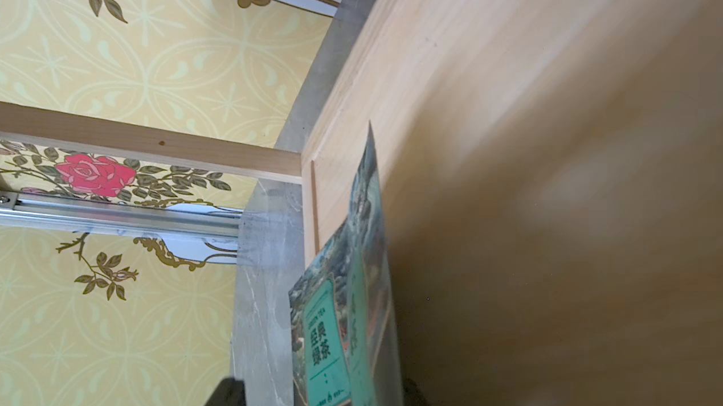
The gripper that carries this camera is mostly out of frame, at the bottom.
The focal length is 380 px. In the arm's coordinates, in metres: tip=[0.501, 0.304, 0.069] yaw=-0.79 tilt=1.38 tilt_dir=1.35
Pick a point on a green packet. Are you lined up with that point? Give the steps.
Green packet: pixel (325, 349)
Going straight down, the gripper lands at: (450, 401)
Gap right in the image ~ -0.068 m
Gap up in the image ~ 0.018 m
Image right, in the arm's axes = (cos(yaw), sin(yaw)) = (cos(-0.79), sin(-0.79)) = (0.704, -0.710)
Image up, in the arm's axes = (-sin(yaw), cos(yaw)) = (0.710, 0.704)
Move = gap right * image right + gap up * image up = -0.068 * (0.704, -0.710) + 0.018 * (0.710, 0.704) = (-0.035, 0.061) m
Goal = tip + move = (0.501, 0.304) + (-0.035, 0.061) = (0.466, 0.365) m
Length of the move = sqrt((-0.035)**2 + 0.061**2) = 0.070 m
Lined up (within 0.02 m)? 0.070 >= 0.02, so no
